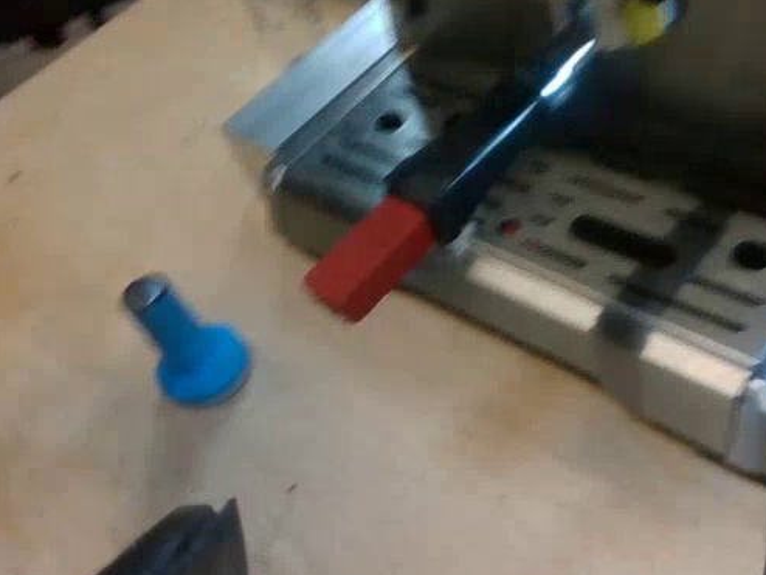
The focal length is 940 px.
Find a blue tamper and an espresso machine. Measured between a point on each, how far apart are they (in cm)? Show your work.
Blue tamper: pixel (193, 352), depth ≈ 48.7 cm
Espresso machine: pixel (715, 89), depth ≈ 44.3 cm
Difference across the image ≈ 28.5 cm
Depth difference = 48.7 − 44.3 = 4.4 cm
Total distance = √(difference across the image² + depth difference²) = √(28.5² + 4.4²) = 28.8 cm
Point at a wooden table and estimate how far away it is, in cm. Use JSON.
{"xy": [434, 488], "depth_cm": 44.1}
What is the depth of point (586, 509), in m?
0.418
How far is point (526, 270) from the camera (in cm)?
44.0
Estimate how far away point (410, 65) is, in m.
0.561
